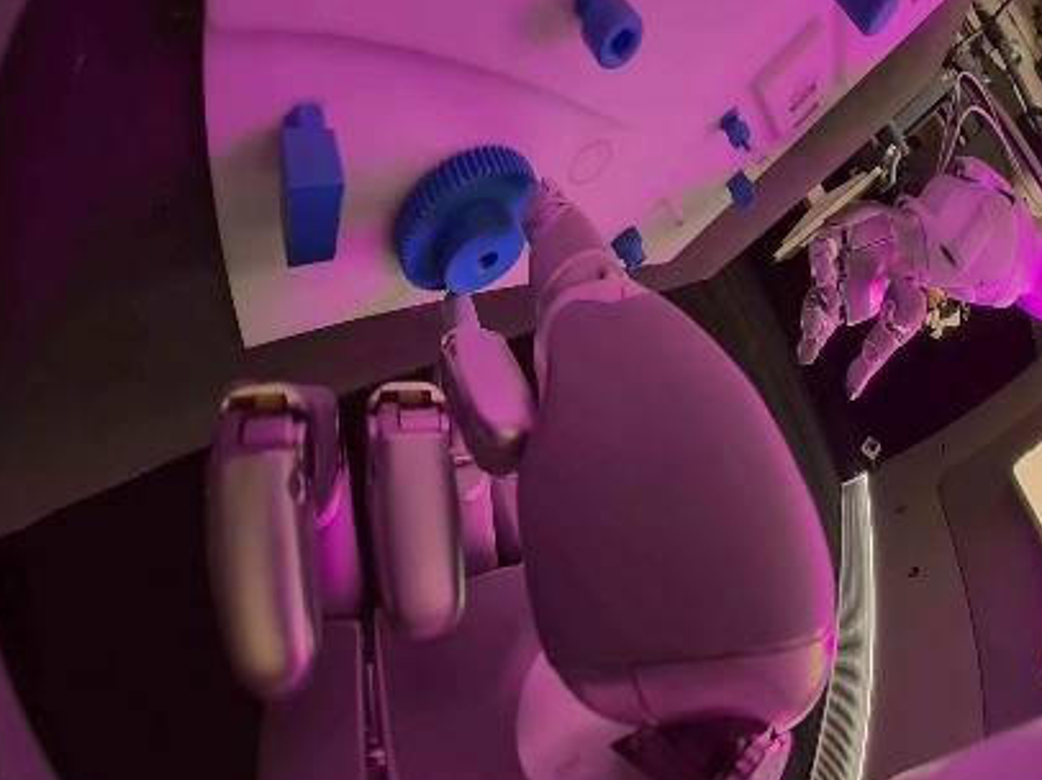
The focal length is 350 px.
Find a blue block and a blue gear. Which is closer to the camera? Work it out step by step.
Blue block: at (314, 183), depth ≈ 6.1 cm
Blue gear: at (458, 232), depth ≈ 12.1 cm
Comparison: 6.1 < 12.1
Closer to the camera: blue block
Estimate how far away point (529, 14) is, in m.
0.08
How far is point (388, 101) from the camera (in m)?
0.08
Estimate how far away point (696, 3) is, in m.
0.10
